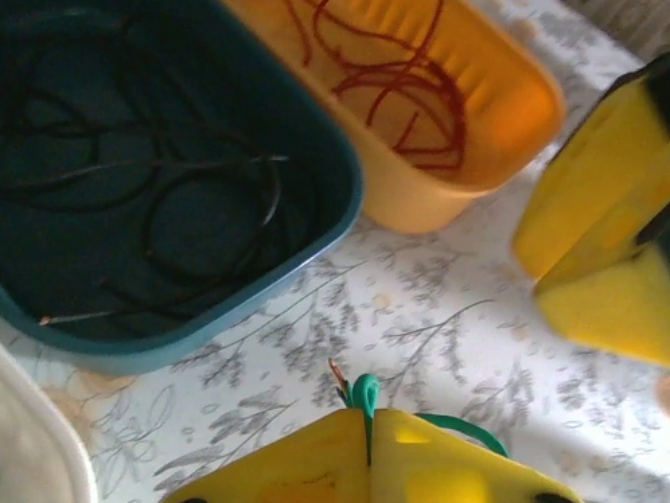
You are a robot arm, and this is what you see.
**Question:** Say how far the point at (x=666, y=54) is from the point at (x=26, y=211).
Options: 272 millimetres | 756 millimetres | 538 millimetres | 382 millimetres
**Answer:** 272 millimetres

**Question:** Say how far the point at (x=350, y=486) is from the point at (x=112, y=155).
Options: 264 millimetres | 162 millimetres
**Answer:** 264 millimetres

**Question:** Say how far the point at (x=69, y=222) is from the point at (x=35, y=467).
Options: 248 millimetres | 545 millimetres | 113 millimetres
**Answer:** 113 millimetres

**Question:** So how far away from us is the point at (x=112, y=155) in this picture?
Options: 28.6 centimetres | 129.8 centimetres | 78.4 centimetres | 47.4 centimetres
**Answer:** 28.6 centimetres

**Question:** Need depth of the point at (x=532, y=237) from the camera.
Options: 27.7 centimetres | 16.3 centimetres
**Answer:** 16.3 centimetres

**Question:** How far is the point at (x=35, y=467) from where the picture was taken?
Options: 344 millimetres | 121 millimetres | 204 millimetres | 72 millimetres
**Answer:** 204 millimetres

